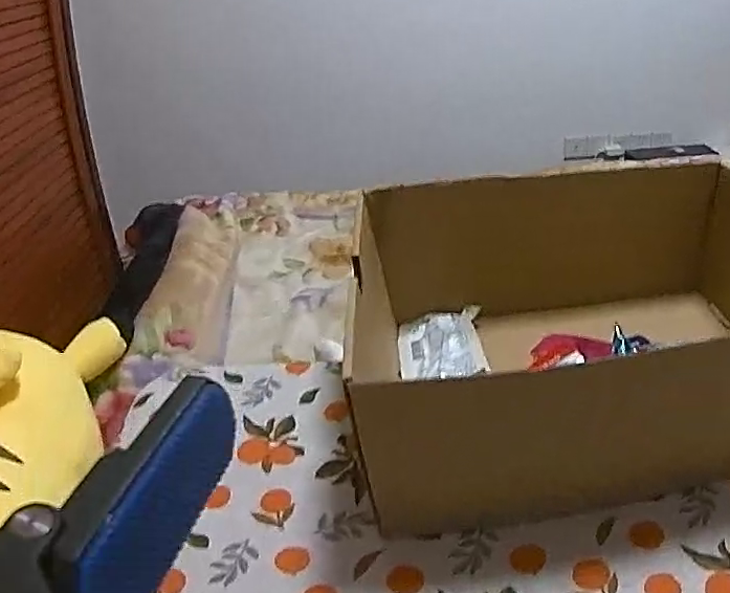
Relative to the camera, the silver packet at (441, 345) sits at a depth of 49 centimeters.
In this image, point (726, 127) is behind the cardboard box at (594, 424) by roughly 182 centimeters.
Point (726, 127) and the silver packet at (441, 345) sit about 221 centimeters from each other.
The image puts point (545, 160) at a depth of 223 centimeters.
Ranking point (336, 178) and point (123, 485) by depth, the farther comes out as point (336, 178).
